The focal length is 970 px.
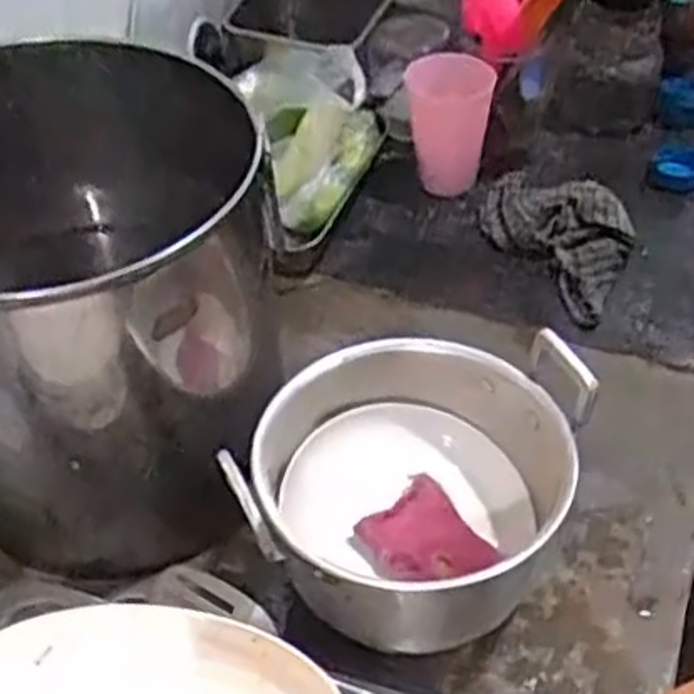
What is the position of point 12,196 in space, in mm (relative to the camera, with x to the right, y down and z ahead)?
(-251, -111, 772)

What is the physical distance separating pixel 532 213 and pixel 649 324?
0.157m

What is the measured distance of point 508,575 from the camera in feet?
1.938

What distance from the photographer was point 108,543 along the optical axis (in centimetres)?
70.7

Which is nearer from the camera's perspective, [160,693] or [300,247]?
[160,693]

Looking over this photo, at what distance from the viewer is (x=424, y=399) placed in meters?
0.742

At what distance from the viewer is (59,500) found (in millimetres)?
680

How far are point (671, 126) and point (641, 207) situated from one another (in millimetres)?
157

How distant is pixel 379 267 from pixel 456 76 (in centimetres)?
18.8

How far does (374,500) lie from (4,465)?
259 millimetres

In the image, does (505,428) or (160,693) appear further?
(505,428)

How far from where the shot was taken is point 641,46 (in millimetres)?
1013

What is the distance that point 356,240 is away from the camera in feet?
3.232

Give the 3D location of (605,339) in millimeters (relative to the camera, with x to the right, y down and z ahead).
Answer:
(234, -7, 871)

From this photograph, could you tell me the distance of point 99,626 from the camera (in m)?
0.583

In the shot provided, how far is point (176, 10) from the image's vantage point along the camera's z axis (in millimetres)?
1012

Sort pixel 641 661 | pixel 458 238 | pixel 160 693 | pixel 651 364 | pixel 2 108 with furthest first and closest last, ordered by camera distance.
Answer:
1. pixel 458 238
2. pixel 651 364
3. pixel 2 108
4. pixel 641 661
5. pixel 160 693

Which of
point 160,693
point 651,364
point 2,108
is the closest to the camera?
point 160,693

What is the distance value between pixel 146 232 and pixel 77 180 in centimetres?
6.2

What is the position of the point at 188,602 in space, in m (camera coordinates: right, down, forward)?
(-0.104, 0.168, 0.630)

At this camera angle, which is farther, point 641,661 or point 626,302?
point 626,302

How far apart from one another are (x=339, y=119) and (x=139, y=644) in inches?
20.95

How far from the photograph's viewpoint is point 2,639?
57.2 cm
